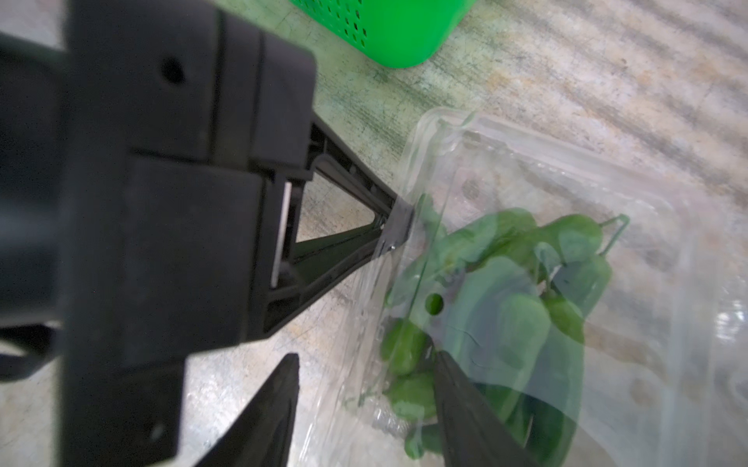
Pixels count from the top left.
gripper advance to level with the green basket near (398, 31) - 133 millimetres
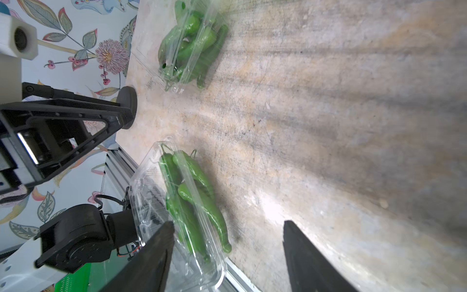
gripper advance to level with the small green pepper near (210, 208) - 82 millimetres
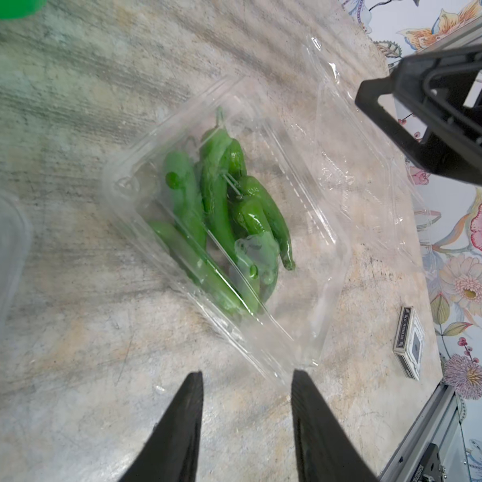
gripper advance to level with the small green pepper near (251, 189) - 124 millimetres
